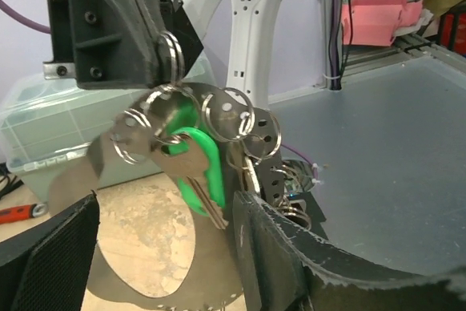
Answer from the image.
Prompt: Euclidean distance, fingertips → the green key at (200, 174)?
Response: roughly 2.1 centimeters

